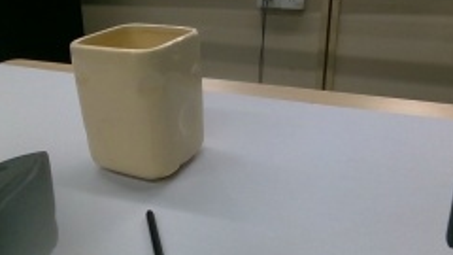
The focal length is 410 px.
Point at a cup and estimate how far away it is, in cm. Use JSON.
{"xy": [136, 59], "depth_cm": 28.3}
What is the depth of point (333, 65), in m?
1.544
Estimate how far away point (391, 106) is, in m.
0.516
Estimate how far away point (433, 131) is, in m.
0.400
